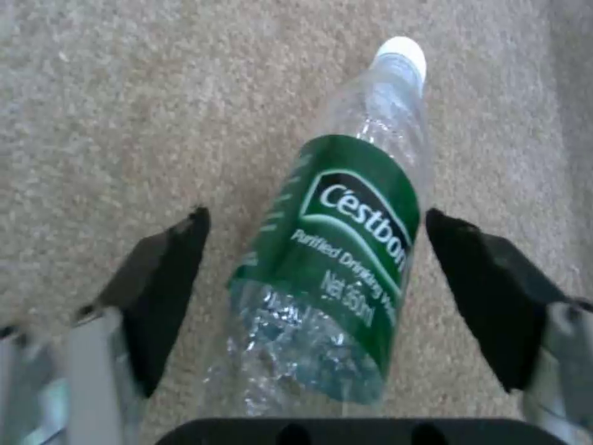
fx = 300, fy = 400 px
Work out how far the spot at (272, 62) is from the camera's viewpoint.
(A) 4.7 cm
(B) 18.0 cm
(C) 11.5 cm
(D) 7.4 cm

(B) 18.0 cm

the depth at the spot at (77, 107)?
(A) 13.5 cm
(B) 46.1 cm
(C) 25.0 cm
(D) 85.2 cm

(A) 13.5 cm

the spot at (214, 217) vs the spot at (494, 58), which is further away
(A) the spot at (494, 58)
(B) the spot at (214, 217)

(A) the spot at (494, 58)

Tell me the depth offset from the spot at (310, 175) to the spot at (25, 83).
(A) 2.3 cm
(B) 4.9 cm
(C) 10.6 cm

(A) 2.3 cm

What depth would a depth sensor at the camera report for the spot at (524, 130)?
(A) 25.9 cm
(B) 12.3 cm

(A) 25.9 cm

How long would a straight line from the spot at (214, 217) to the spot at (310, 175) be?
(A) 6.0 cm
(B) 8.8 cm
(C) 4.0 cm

(A) 6.0 cm

